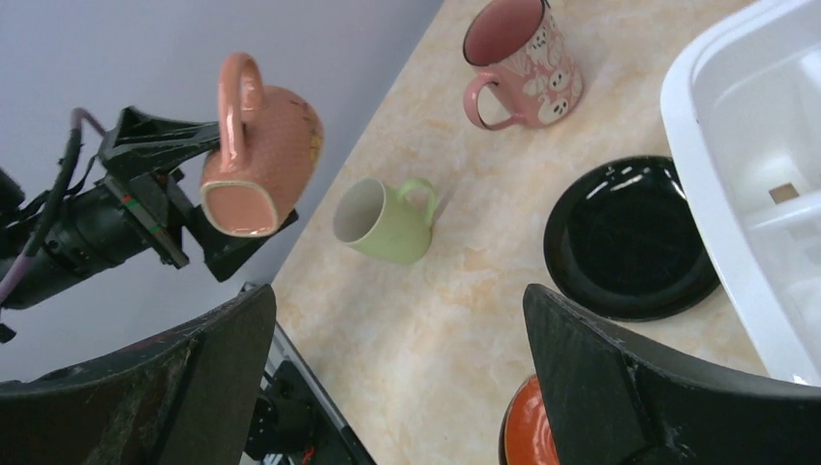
Operator: how far ahead of the gripper tips is the red plate at pixel [529, 436] along its axis
(Unit: millimeters) A rough figure will do.
Robot: 14 mm
Operator: In the left-right direction, how far is the pinkish cup from the fingers? (Unit: millimeters) A rough figure will do.
Robot: 98 mm right
Operator: Is the black plate at pixel [625, 254] within a radius of 480 mm around the gripper fingertips? True or false?
Robot: true
Operator: What distance along the pointing axis separates the jaws from the light green mug? (Unit: millimeters) A rough figure will do.
Robot: 210 mm
Operator: Please estimate how far the pinkish cup lies ahead of the gripper tips along its pointing axis. (Unit: millimeters) A rough figure will do.
Robot: 288 mm
